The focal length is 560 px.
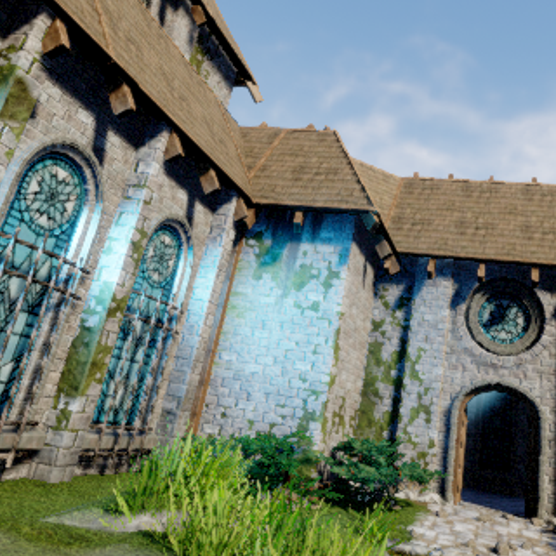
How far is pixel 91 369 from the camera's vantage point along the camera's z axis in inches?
367

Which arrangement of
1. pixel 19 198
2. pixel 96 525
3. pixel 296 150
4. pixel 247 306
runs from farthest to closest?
1. pixel 296 150
2. pixel 247 306
3. pixel 19 198
4. pixel 96 525

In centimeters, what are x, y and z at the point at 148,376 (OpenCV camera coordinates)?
(-236, 178, 1160)

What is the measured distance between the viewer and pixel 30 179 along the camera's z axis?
836 cm

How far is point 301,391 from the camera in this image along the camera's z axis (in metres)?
12.3

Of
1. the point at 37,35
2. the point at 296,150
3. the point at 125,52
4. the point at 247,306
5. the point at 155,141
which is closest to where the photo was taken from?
the point at 37,35

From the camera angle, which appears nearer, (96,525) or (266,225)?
(96,525)

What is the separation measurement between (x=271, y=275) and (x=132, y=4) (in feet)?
21.3

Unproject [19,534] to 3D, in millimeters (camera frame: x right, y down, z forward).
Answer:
(-2031, 2028, 5305)

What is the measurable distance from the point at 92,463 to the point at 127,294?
106 inches

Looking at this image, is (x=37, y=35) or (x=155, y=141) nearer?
(x=37, y=35)

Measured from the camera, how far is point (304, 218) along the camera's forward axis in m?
13.4

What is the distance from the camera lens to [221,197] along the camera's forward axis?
12.9 metres

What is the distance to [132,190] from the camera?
392 inches

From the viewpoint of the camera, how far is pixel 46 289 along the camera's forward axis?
352 inches

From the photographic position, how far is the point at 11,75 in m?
7.23

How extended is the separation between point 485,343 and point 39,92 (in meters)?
11.4

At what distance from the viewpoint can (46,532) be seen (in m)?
5.58

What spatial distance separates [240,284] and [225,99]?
316 inches

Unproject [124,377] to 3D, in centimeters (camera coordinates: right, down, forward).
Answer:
(-264, 169, 1095)

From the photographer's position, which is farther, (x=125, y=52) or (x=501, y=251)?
(x=501, y=251)

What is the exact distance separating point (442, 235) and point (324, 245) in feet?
13.3

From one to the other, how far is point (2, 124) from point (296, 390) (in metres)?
7.68
